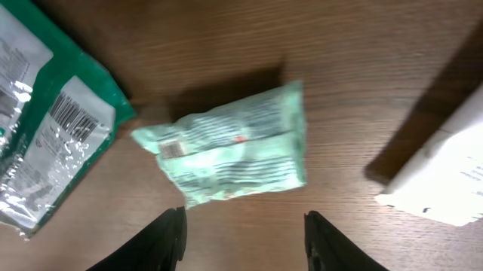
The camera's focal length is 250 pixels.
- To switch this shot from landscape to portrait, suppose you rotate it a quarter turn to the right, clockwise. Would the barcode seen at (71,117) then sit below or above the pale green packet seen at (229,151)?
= above
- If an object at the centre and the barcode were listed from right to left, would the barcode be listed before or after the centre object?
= after
